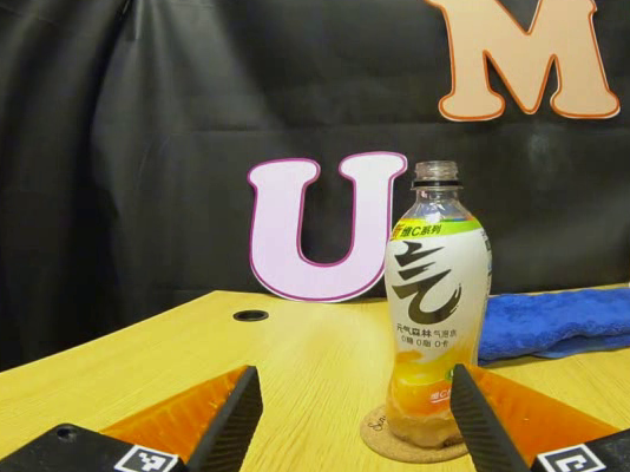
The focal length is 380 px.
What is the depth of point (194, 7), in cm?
72.1
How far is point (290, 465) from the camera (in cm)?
19.4
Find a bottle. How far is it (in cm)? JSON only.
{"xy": [435, 248], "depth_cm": 19.1}
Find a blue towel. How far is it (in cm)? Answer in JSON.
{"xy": [562, 325], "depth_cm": 35.2}
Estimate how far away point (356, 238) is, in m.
0.68
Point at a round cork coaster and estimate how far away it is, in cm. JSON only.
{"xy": [378, 437], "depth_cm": 22.5}
